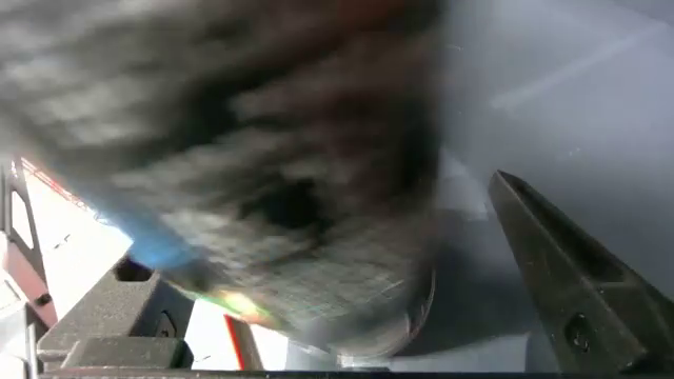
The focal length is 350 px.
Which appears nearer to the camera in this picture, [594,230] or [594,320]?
[594,320]

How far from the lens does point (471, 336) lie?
5.52 inches

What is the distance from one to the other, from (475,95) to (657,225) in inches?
4.41

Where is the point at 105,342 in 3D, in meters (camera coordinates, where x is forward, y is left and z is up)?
(0.061, 0.041, -0.028)

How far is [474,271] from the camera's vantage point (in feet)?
0.510

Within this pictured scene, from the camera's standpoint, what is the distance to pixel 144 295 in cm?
7.5

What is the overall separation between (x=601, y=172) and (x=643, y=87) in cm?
6.9

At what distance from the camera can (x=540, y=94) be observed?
0.208 meters

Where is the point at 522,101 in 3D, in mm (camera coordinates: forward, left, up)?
(207, -112, 51)

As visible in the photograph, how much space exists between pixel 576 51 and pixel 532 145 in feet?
0.294

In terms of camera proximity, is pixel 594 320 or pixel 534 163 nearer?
pixel 594 320

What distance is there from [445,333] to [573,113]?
146 mm

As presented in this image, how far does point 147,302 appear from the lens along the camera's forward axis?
0.073 meters

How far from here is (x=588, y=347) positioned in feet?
0.245

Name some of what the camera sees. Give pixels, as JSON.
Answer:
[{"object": "can", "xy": [263, 158]}]

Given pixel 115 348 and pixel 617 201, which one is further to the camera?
pixel 617 201

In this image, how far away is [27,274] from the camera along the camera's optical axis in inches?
12.91

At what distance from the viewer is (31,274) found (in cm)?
33.2
